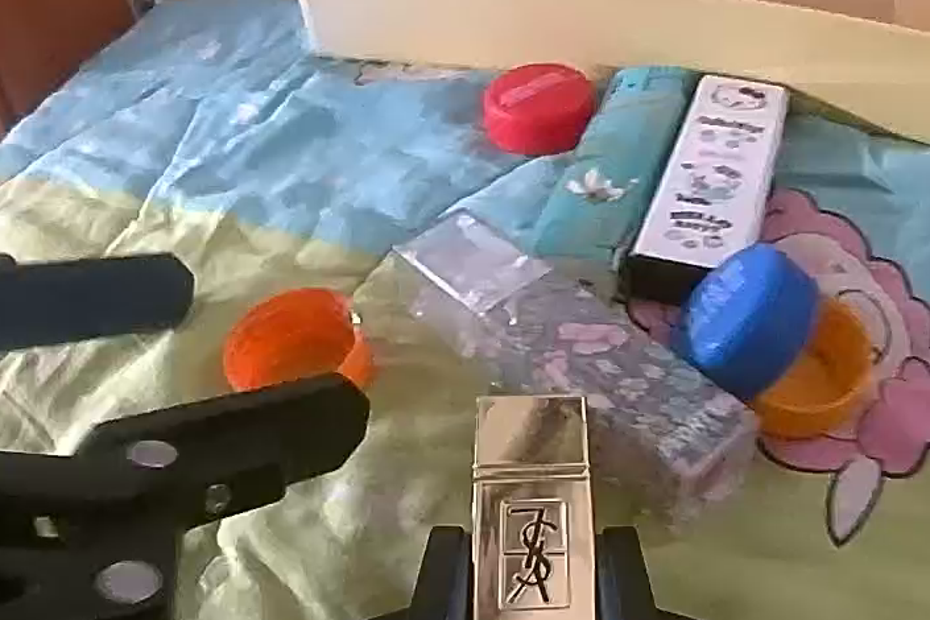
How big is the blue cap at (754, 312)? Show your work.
Real span ≈ 2.6 cm
Opposite edges: (704, 374), (795, 263)
Span in pixels = sqrt((795 - 704)^2 + (374 - 263)^2) = 144 px
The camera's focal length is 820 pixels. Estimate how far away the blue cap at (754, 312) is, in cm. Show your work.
Distance = focal length * real span / span in pixels = 820 * 2.6 / 144 = 14.8 cm
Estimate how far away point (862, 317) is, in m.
0.16
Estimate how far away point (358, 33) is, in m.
0.25
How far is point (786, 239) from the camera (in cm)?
17.9
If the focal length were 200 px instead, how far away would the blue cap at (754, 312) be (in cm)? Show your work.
Distance = focal length * real span / span in pixels = 200 * 2.6 / 144 = 3.6 cm
